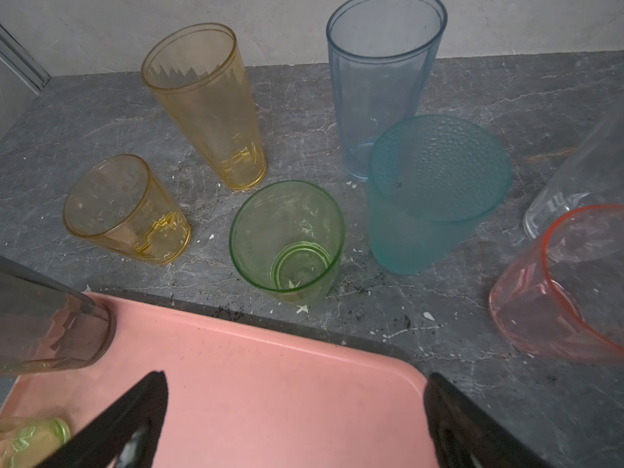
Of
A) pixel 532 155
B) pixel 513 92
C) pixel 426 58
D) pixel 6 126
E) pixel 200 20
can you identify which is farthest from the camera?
pixel 6 126

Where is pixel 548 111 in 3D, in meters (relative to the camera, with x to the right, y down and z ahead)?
(0.268, -0.130, 0.318)

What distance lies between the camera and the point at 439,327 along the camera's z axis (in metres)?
0.232

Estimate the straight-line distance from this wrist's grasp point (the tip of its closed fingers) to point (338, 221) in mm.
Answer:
112

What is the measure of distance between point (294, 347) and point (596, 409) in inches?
8.70

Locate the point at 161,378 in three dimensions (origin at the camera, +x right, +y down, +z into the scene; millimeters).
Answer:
(-50, 45, 83)

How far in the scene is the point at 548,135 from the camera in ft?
1.000

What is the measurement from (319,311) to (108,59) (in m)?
0.603

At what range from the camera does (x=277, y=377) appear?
0.225 metres

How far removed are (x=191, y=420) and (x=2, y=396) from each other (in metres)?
0.214

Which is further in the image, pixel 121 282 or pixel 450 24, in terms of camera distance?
pixel 450 24

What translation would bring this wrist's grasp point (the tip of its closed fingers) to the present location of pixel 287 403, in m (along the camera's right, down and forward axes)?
(-0.014, 0.082, 0.122)

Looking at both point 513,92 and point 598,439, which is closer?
point 598,439

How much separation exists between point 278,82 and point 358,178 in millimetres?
214

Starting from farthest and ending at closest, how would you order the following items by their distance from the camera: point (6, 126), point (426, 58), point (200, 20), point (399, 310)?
1. point (6, 126)
2. point (200, 20)
3. point (399, 310)
4. point (426, 58)

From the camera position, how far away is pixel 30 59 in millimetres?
505

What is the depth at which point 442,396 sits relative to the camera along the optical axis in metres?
0.091

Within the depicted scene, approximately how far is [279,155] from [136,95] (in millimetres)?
310

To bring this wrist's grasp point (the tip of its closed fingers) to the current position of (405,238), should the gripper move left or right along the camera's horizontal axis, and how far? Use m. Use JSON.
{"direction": "right", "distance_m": 0.069}

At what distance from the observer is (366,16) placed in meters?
0.218

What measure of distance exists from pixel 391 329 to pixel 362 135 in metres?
0.164

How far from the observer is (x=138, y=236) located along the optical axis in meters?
0.227

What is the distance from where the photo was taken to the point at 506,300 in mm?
199

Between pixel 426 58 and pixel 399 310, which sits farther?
pixel 399 310

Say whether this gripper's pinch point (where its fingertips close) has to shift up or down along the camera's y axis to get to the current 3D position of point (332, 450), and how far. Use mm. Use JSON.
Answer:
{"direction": "down", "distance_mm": 104}

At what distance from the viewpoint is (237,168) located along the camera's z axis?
0.283 m

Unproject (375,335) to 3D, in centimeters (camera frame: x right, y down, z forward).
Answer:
(5.5, 8.4, 23.5)
